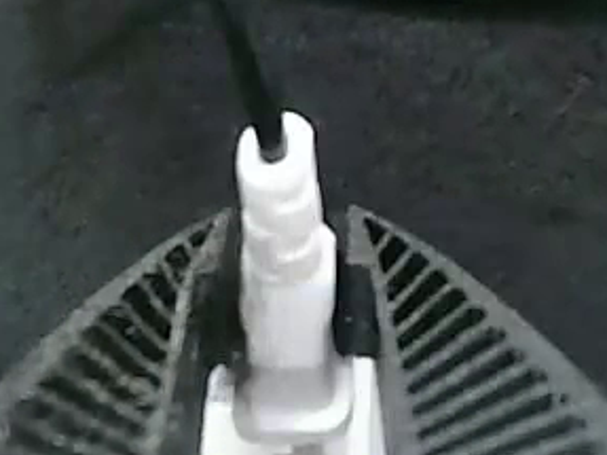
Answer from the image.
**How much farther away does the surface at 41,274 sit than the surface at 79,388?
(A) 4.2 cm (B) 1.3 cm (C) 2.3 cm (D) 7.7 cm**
D

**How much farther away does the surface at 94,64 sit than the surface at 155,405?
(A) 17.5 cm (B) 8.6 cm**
B

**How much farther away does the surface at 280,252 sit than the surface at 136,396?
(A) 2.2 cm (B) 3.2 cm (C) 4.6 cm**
A

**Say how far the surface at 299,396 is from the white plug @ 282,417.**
0.3 cm

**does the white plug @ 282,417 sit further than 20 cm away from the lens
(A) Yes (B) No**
B

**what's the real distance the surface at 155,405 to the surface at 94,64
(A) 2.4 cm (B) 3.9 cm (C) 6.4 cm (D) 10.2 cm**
D

